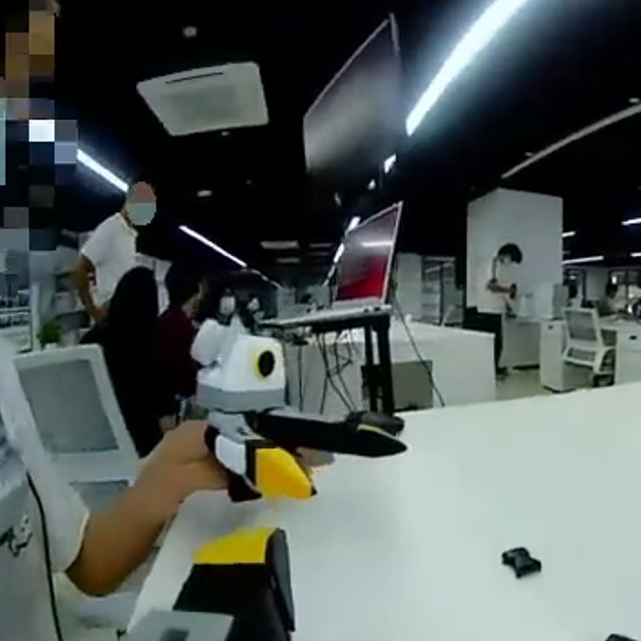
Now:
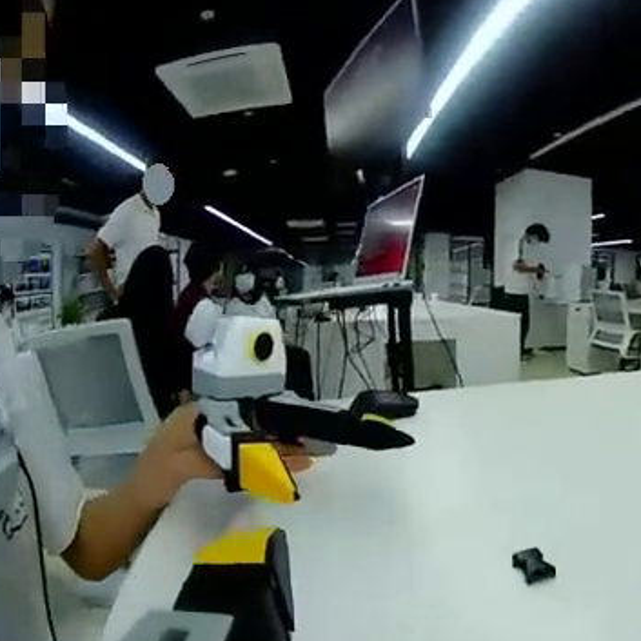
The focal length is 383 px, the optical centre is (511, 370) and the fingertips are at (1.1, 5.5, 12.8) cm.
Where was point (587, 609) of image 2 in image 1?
[574, 598]
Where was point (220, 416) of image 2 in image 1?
[232, 426]
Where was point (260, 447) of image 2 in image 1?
[275, 451]
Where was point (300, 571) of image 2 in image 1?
[299, 574]
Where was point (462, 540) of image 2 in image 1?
[452, 543]
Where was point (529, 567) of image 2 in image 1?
[517, 564]
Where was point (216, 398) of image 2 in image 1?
[224, 411]
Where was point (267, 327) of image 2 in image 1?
[269, 346]
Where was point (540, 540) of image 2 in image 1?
[524, 539]
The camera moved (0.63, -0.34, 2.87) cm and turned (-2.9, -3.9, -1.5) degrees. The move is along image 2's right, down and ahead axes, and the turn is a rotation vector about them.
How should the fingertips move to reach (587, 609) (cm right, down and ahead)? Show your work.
In image 1: (574, 598)
Lens distortion: too large to triangulate
Estimated depth ≈ 20.6 cm
Right of the camera ≈ 4.9 cm
Down from the camera ≈ 15.2 cm
Offset = (right, down, depth) - fingertips = (4.9, 15.2, 20.6) - (1.1, 5.5, 12.8) = (3.8, 9.7, 7.8) cm
If I closed now, would that point be between the fingertips? no
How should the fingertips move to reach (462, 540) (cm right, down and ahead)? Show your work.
In image 1: (452, 543)
Lens distortion: too large to triangulate
Estimated depth ≈ 27.6 cm
Right of the camera ≈ -3.8 cm
Down from the camera ≈ 13.3 cm
Offset = (right, down, depth) - fingertips = (-3.8, 13.3, 27.6) - (1.1, 5.5, 12.8) = (-4.9, 7.8, 14.8) cm
If I closed now, would that point be between the fingertips? no
